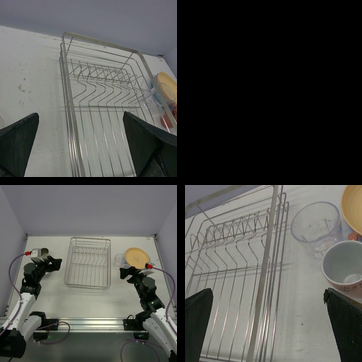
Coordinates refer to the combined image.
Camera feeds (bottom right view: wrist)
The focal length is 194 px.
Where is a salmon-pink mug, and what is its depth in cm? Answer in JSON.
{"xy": [348, 268], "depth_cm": 31.2}
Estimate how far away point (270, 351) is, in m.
0.343
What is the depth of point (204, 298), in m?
0.136
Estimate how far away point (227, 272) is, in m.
0.501
